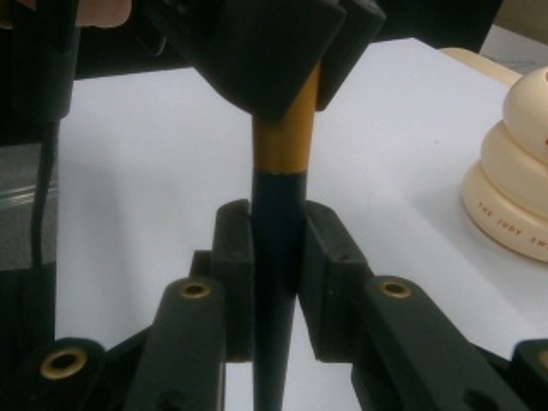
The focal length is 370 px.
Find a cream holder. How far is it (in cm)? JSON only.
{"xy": [531, 185], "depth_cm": 21.6}
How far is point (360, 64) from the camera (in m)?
0.477
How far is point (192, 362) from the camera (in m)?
0.050
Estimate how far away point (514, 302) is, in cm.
22.0
